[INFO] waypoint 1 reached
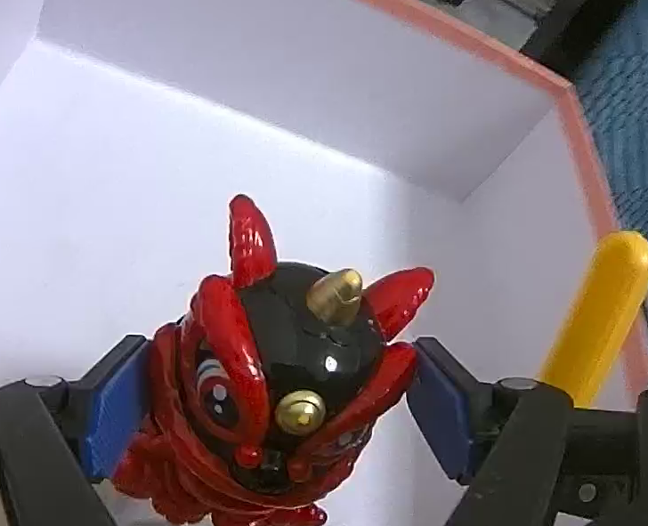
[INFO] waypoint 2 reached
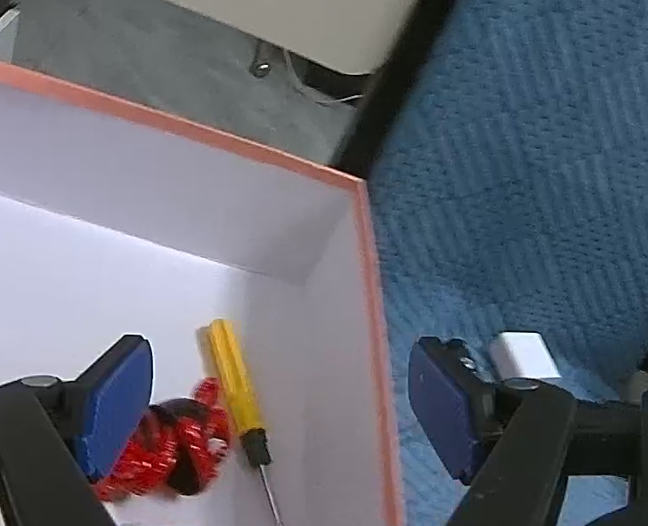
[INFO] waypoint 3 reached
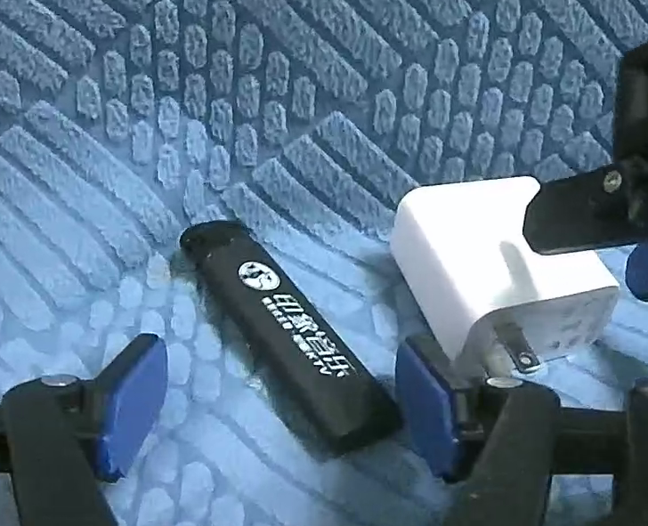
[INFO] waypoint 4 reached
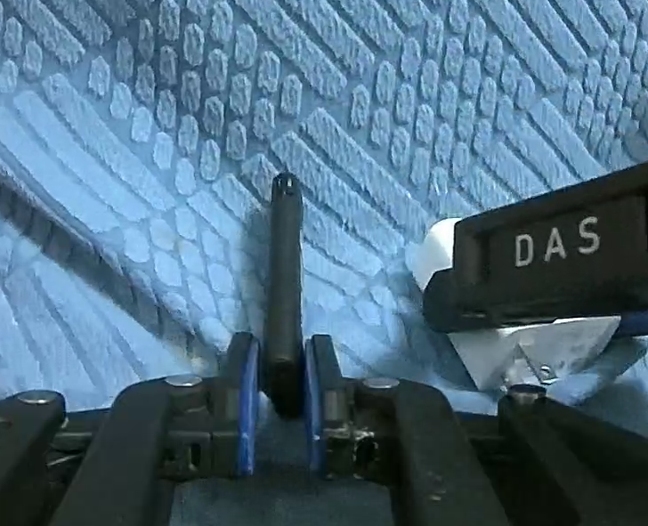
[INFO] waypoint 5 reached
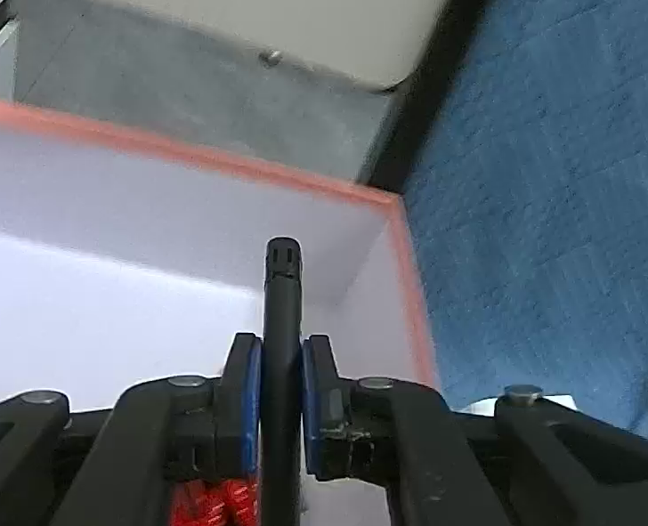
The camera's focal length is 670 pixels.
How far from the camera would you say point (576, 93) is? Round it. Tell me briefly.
Maybe 44 cm.
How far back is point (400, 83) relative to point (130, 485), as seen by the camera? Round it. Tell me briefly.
37 cm behind.
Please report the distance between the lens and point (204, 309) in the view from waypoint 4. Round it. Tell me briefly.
Estimated at 21 cm.
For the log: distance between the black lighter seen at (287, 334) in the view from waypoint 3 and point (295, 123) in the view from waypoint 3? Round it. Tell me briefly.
approx 7 cm
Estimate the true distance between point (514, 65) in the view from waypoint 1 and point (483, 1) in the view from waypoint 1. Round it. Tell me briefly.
Looks like 144 cm.
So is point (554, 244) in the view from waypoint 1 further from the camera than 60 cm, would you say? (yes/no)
no
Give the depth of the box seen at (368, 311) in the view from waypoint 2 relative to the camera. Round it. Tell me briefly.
Maybe 43 cm.
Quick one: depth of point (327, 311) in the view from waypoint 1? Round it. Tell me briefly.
About 15 cm from the camera.
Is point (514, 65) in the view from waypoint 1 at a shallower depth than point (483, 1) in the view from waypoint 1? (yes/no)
yes
